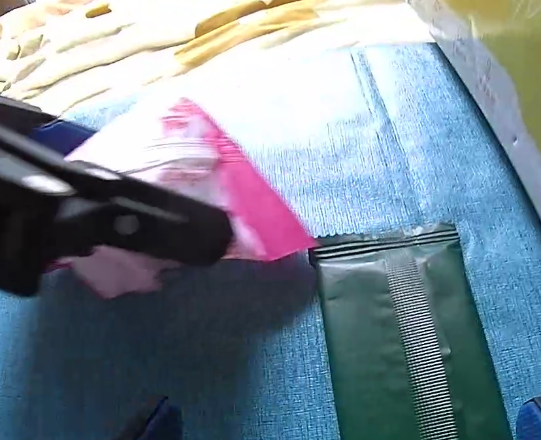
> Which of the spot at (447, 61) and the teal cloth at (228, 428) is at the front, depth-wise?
The teal cloth at (228, 428).
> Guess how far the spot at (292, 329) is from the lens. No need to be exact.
119 mm.
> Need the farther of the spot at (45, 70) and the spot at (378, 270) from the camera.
The spot at (45, 70).
